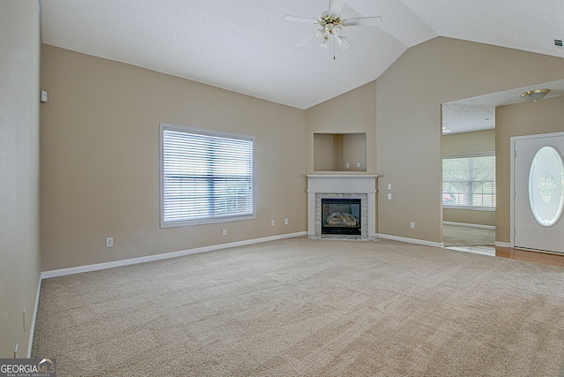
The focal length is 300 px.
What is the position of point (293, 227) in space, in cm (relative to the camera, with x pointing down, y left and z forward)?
(91, -28, 712)

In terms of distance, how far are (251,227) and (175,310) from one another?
3396 millimetres

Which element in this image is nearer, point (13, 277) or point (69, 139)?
point (13, 277)

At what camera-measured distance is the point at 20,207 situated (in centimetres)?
204

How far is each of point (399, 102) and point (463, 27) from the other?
1937 mm

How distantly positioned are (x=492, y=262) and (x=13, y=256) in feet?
18.7

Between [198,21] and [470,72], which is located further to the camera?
[470,72]

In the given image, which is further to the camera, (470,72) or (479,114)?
(479,114)

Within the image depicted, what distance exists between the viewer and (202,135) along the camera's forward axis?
18.0 feet

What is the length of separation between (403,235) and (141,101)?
5596mm

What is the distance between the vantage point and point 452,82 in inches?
217

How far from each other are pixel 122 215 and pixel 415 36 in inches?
234

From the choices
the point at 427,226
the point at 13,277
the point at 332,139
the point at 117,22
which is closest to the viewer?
the point at 13,277

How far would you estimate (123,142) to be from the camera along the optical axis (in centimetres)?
456

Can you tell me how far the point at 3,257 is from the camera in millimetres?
1368

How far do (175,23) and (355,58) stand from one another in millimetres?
3331

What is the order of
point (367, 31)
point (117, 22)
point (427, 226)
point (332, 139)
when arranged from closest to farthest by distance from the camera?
point (117, 22) < point (367, 31) < point (427, 226) < point (332, 139)

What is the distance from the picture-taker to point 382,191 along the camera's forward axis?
6.84 metres

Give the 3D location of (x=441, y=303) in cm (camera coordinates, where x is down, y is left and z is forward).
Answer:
(116, -161, 306)

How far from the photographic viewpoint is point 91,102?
168 inches

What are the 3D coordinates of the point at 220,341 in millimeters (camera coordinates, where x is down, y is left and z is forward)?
(1182, 475, 2342)

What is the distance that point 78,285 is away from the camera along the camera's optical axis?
363 cm

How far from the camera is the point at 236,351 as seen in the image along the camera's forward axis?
219cm
